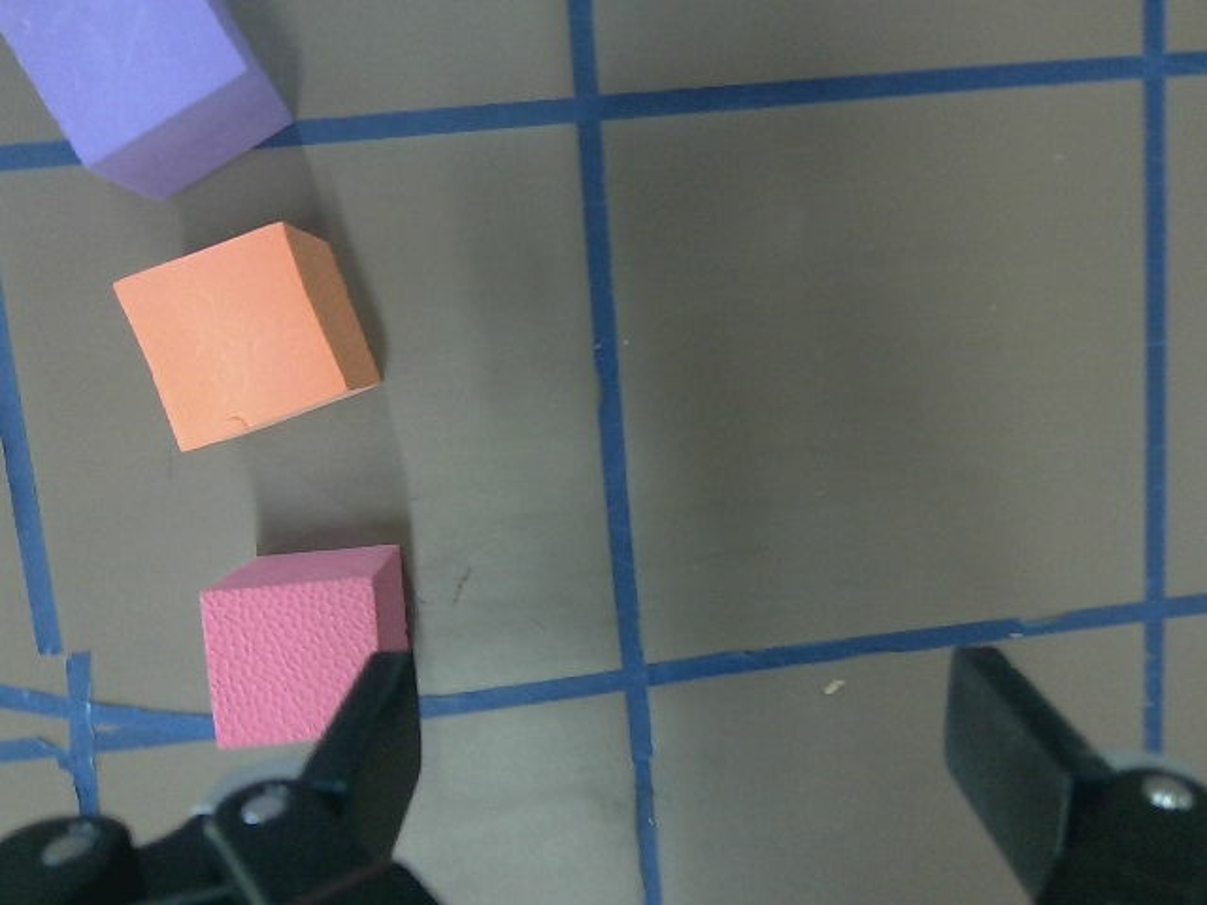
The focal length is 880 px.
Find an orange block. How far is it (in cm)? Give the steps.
Position in the image: (246, 325)
Opposite edges: (215, 246), (279, 420)
Size in the image = √((279 − 215)² + (420 − 246)²) = 185 px
Real size ≈ 6.0 cm
Distance = focal length × real size ÷ size in the image = 880 × 6.0 ÷ 185 = 28.5 cm
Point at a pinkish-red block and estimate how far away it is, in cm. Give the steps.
Position in the image: (295, 621)
Opposite edges: (207, 655), (407, 637)
Size in the image = √((407 − 207)² + (655 − 637)²) = 201 px
Real size ≈ 7.2 cm
Distance = focal length × real size ÷ size in the image = 880 × 7.2 ÷ 201 = 31.5 cm
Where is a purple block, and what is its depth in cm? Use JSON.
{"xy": [157, 93], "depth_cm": 28.3}
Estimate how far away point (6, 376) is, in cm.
34.6
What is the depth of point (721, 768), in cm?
39.5
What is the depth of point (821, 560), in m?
0.39
